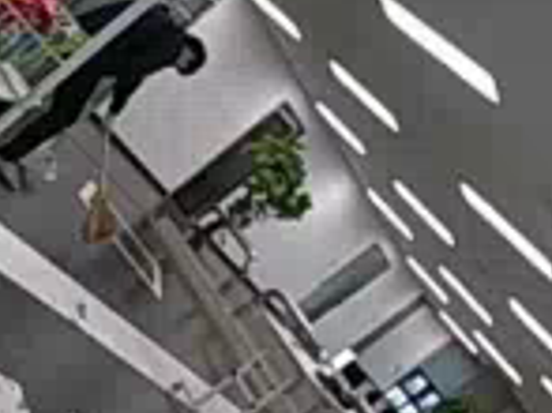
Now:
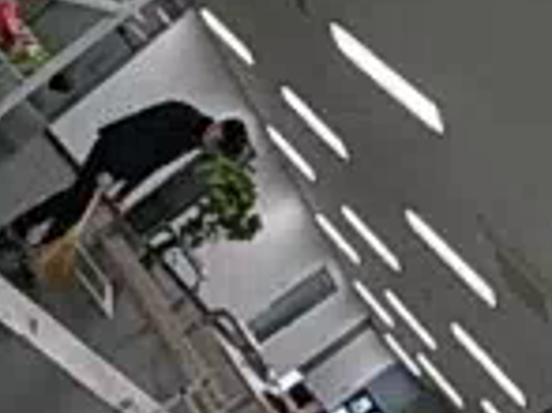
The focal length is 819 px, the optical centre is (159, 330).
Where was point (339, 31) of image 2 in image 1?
[388, 1]
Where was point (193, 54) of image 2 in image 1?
[239, 30]
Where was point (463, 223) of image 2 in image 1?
[521, 196]
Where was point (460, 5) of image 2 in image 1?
out of view
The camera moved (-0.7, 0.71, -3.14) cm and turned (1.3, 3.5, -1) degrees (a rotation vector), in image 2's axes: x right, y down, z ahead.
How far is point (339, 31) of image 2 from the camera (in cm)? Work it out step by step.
Same point in image 1: (388, 1)
Lens distortion: small
Without the rotation = (388, 1) rotated by (-1.3, -3.5, 1) degrees = (339, 31)
Parallax in x = 339 - 339 = 0 px, too small to triangulate
Depth ≈ 601.8 cm
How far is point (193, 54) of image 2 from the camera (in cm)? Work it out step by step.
Same point in image 1: (239, 30)
Lens distortion: small
Without the rotation = (239, 30) rotated by (-1.3, -3.5, 1) degrees = (193, 53)
Parallax in y = 53 - 54 = -1 px, too small to triangulate
Depth ≈ 915.7 cm
